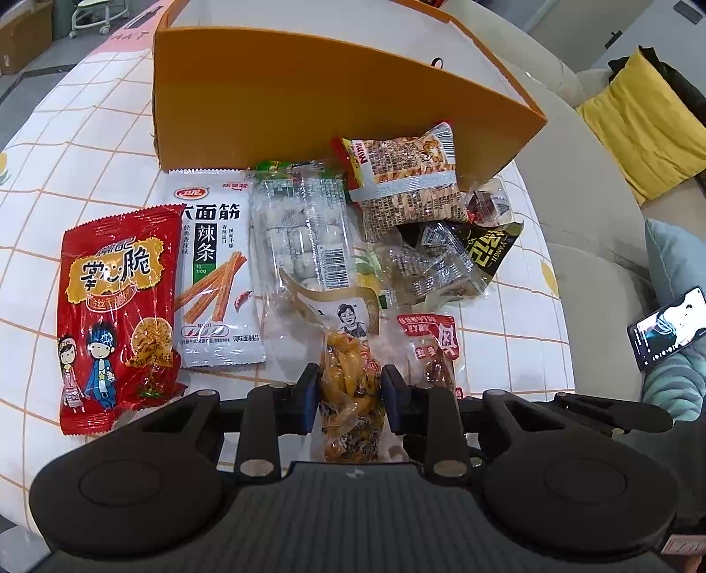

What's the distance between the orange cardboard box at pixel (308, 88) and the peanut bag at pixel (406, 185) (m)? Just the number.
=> 0.084
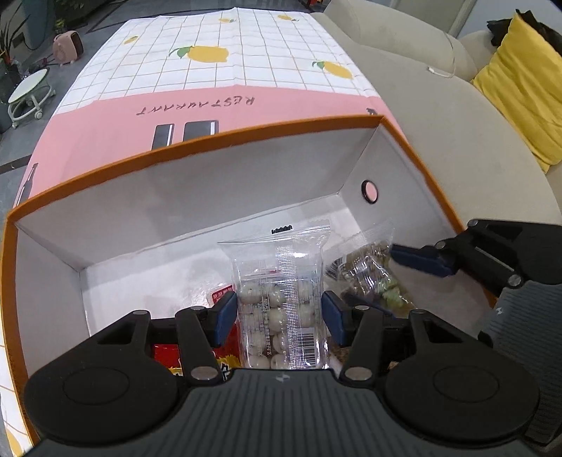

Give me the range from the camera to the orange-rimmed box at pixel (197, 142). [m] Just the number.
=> 0.140
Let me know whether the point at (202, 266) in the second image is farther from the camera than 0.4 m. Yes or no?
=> No
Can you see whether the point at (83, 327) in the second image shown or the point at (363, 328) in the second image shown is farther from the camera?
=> point at (83, 327) in the second image shown
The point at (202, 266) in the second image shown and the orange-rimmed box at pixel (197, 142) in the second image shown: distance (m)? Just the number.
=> 0.118
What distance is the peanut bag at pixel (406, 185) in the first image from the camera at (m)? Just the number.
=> 0.190
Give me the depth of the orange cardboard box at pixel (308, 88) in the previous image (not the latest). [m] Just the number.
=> 0.163
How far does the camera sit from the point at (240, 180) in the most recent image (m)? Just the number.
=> 0.190
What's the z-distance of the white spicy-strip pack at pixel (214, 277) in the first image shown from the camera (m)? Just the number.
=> 0.174
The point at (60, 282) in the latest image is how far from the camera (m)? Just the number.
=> 0.155
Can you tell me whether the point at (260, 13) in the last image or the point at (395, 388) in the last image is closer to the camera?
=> point at (395, 388) in the last image
